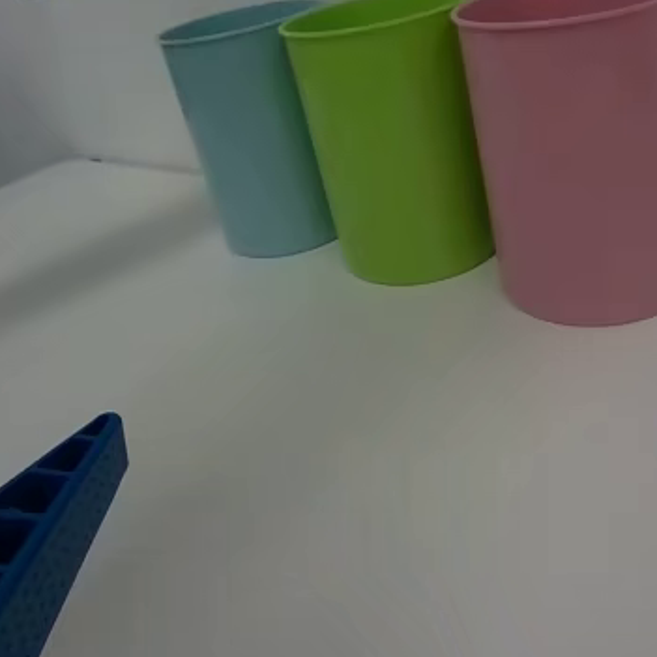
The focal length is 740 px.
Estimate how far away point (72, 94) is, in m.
1.052
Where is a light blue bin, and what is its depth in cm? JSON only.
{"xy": [238, 94], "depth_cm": 62.0}
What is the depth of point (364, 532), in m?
0.398
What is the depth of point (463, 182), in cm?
57.7
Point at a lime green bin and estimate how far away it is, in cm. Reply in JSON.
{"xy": [388, 111], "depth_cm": 53.2}
